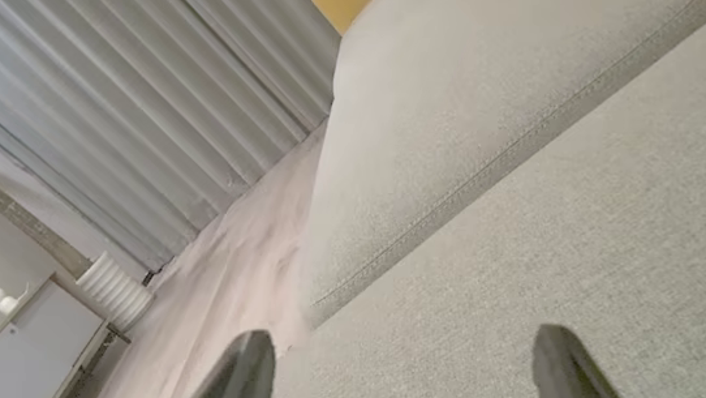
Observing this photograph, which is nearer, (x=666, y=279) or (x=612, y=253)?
(x=666, y=279)

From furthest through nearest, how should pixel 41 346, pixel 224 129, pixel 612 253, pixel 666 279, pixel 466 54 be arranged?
1. pixel 224 129
2. pixel 41 346
3. pixel 466 54
4. pixel 612 253
5. pixel 666 279

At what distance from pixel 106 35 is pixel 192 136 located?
69.5cm

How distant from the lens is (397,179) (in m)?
0.686

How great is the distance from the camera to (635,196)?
0.298 metres

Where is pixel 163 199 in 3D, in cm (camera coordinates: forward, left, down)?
(416.5, 118.7, 1.2)

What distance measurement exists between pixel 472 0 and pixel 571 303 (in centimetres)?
88.9

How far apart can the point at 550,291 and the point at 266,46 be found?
3.695 metres

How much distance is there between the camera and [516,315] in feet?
0.949

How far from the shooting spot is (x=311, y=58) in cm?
384.3

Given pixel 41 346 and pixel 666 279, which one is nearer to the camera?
pixel 666 279

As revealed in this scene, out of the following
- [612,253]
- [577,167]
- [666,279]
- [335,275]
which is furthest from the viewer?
[335,275]

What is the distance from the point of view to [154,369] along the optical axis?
242.1cm

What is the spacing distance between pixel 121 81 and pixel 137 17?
0.374 m

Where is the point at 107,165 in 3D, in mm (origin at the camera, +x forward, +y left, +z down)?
(4100, 1498, -193)

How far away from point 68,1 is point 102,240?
1.380 metres

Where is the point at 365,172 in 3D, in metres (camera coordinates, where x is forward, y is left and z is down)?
(0.771, -0.015, -0.029)

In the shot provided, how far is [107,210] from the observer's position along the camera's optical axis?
165.72 inches

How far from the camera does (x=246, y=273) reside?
248.4 centimetres

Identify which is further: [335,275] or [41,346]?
[41,346]

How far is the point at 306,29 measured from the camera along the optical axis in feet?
12.421

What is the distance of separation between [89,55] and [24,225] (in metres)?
1.035

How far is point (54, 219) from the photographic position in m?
3.918
